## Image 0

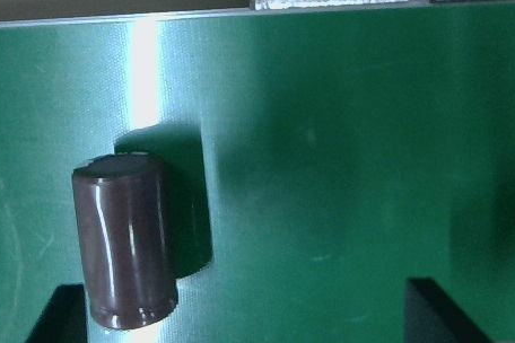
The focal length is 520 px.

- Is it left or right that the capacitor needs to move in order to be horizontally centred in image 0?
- Right
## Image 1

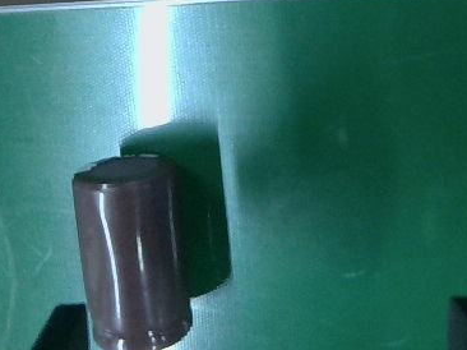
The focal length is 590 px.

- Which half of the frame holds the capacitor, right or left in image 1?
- Left
